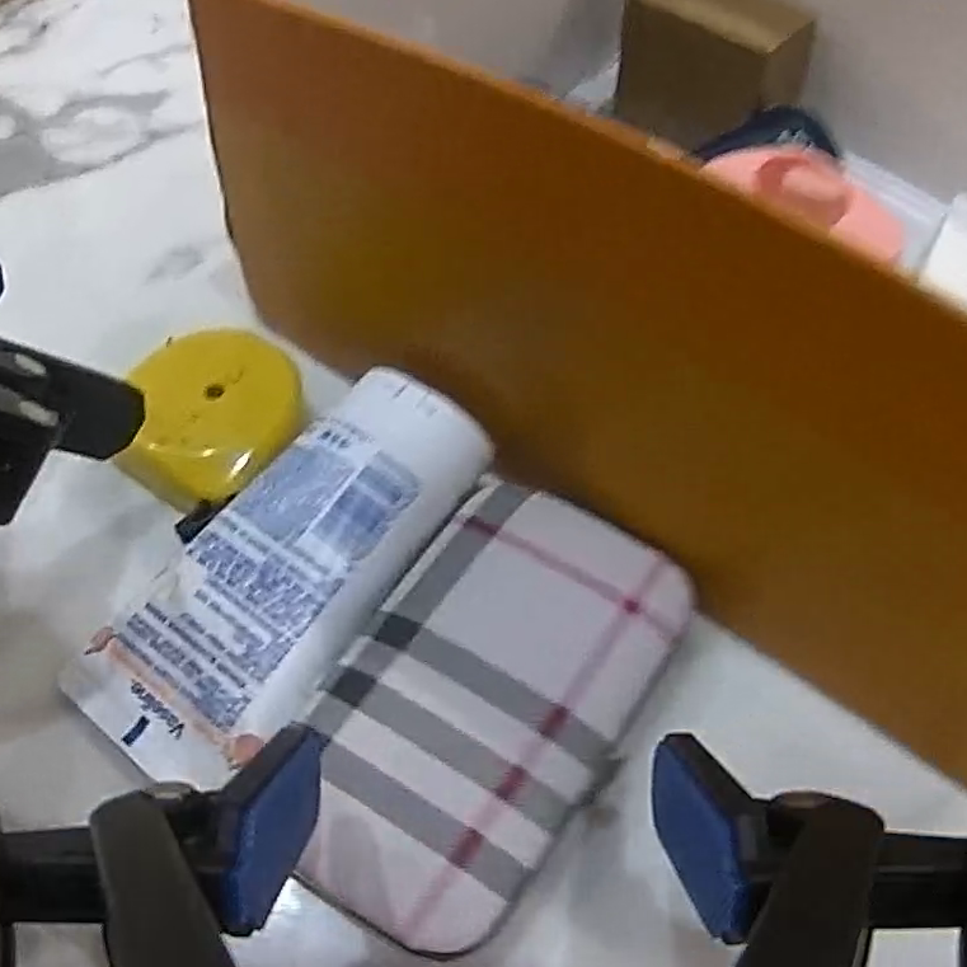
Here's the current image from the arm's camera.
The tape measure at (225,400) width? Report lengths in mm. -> 51 mm
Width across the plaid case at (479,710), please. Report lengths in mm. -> 58 mm
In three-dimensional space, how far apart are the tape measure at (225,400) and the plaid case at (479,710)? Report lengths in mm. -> 107 mm
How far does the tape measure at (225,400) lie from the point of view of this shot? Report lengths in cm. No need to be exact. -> 24 cm
